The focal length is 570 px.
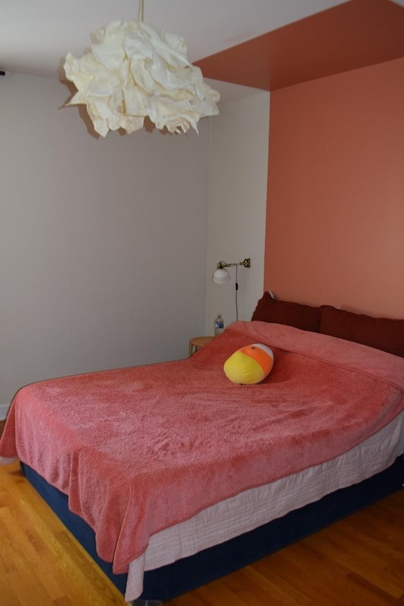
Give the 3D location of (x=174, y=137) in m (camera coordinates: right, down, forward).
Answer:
(-0.23, -1.36, 4.70)

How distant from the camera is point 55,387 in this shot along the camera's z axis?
127 inches

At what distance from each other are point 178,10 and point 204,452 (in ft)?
6.51

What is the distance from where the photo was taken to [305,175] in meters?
4.04

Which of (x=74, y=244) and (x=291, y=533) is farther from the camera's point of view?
(x=74, y=244)

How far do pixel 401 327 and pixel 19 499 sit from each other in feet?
7.65

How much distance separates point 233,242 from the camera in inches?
187

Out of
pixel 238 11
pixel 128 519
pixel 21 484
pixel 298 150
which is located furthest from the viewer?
pixel 298 150

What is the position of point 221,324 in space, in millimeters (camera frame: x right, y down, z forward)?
(167, 178, 4805)

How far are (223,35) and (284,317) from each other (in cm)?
182

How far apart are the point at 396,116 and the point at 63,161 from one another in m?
2.31

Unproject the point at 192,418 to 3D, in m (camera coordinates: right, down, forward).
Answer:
(-0.05, 0.57, 2.82)

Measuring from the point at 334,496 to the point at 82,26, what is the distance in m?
2.67

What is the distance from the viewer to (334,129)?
380 cm

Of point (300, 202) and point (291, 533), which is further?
point (300, 202)

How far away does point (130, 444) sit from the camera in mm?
2506

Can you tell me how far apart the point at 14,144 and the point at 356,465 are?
3.03 m

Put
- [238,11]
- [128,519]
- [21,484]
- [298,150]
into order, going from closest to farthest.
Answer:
[128,519]
[238,11]
[21,484]
[298,150]

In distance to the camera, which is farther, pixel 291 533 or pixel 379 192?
pixel 379 192

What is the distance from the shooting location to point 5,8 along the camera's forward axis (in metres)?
2.64

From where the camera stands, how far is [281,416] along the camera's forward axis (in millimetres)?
2854

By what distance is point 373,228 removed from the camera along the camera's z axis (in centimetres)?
362

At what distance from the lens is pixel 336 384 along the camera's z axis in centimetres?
318
